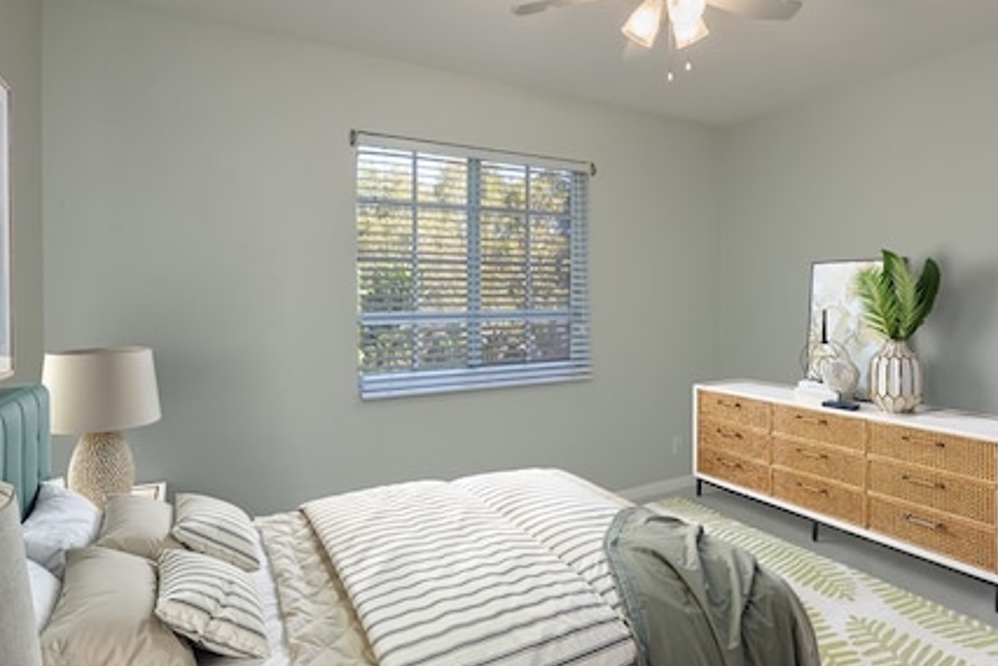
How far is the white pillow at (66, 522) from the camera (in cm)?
170.4
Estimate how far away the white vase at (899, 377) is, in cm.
320.3
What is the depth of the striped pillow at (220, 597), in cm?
141.2
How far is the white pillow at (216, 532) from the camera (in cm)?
185.3
